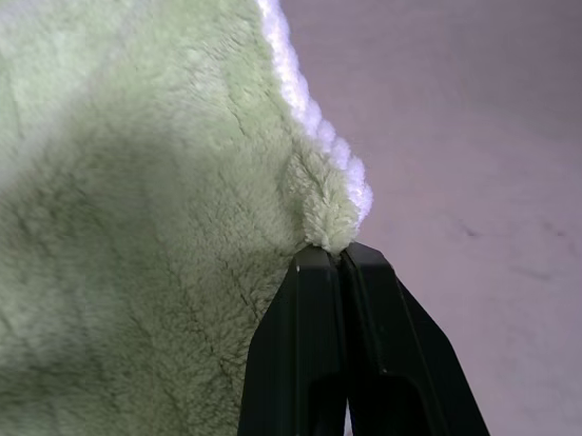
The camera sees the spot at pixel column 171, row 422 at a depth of 81 millimetres.
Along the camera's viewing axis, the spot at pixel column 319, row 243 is 87 millimetres out.
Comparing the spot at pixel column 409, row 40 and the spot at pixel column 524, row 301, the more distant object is the spot at pixel column 409, row 40.
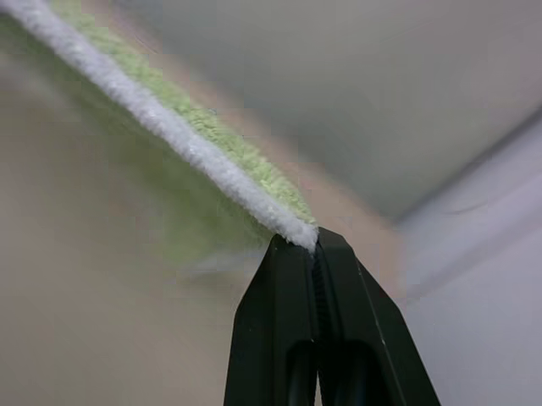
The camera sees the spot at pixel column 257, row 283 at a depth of 73 millimetres.
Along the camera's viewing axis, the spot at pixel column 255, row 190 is 82 millimetres out.
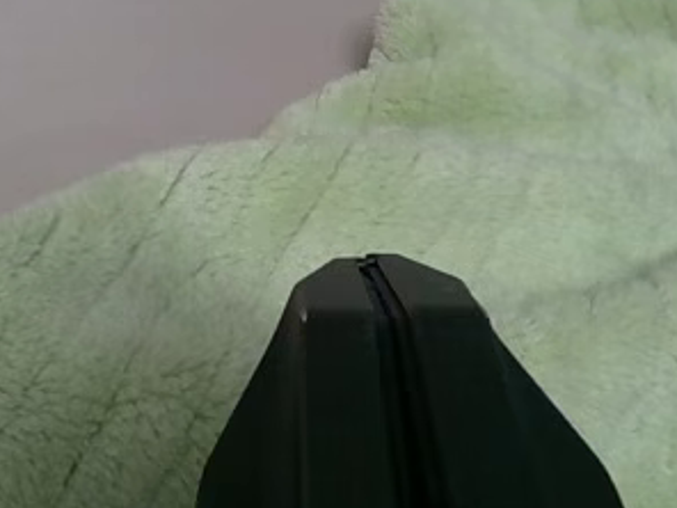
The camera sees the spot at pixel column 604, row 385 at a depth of 162 millimetres.
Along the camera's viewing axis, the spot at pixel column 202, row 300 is 132 millimetres out.
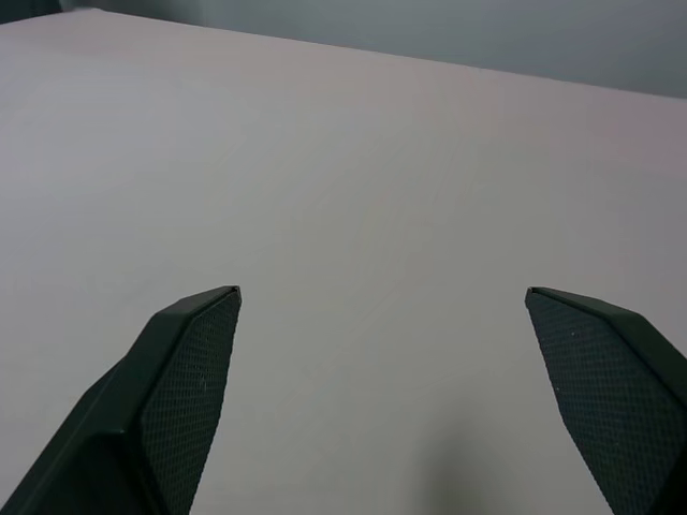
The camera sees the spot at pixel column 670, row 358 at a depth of 64 millimetres.
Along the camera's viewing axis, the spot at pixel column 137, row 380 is 61 millimetres out.
